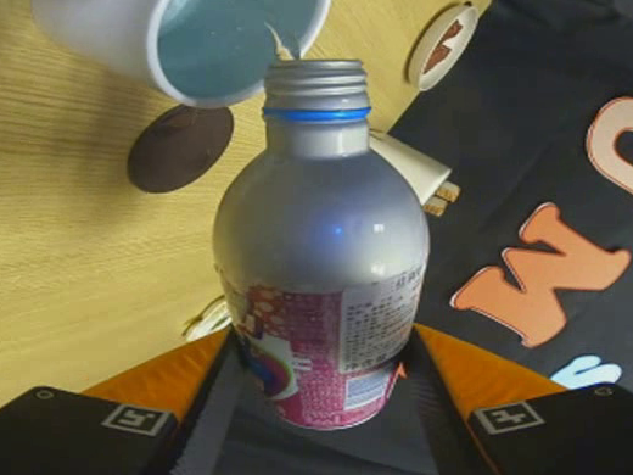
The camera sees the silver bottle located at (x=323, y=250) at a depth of 10.0 centimetres.
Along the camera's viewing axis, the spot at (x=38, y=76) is 14.1 centimetres out.
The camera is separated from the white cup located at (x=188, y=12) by 14.4 centimetres.
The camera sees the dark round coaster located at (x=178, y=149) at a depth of 27.6 centimetres.
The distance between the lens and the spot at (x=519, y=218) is 70.6 centimetres.
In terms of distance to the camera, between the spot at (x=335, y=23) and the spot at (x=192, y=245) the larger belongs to the spot at (x=192, y=245).
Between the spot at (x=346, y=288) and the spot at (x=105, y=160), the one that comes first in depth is the spot at (x=346, y=288).
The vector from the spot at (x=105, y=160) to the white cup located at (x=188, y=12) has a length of 12.7 centimetres.
